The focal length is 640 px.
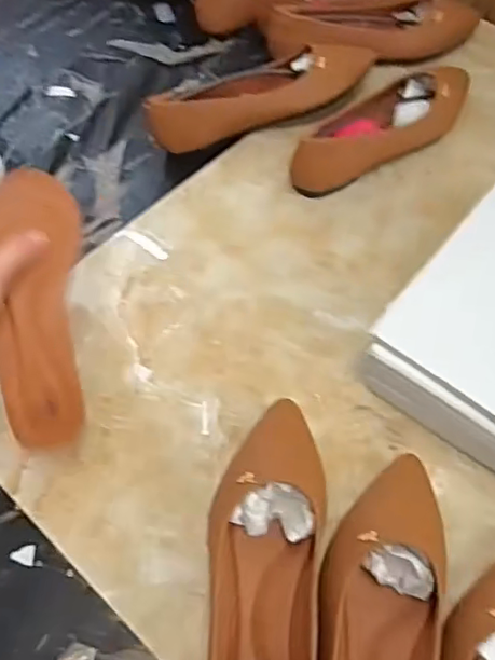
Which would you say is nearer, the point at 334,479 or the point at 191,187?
the point at 334,479

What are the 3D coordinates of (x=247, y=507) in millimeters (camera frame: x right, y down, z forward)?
(0, 130, 471)

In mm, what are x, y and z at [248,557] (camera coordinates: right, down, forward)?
(1, 166, 471)

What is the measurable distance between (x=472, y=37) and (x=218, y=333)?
20.93 inches

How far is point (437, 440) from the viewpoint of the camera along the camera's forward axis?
1.741 ft

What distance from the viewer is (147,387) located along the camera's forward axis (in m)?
0.554

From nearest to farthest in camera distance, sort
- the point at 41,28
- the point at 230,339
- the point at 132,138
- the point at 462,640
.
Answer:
the point at 462,640 < the point at 230,339 < the point at 132,138 < the point at 41,28

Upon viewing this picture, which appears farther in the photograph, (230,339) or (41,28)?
(41,28)

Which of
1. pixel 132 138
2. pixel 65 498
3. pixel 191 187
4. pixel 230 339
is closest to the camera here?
pixel 65 498

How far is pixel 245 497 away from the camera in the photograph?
470 mm

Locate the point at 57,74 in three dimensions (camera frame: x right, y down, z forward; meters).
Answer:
(-0.233, -0.313, 0.785)

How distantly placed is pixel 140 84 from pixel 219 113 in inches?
5.93

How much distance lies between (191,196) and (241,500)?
1.074 feet

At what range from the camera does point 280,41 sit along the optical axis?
72.5cm

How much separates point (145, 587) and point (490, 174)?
0.520 m

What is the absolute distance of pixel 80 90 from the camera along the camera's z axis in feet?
2.537

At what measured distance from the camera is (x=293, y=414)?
517mm

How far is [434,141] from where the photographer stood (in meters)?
0.693

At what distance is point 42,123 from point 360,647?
0.635 m

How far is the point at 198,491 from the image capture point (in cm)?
50.7

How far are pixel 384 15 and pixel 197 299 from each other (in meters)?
0.461

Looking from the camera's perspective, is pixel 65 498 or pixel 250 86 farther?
pixel 250 86

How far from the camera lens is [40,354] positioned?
17.86 inches
